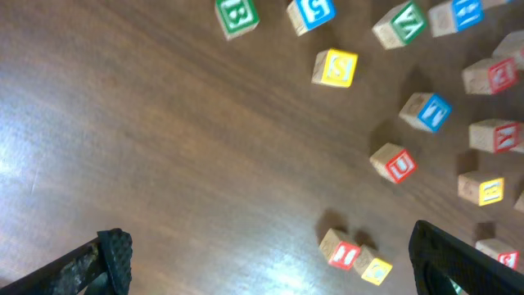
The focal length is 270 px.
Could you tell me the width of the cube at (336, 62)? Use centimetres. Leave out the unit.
3.9
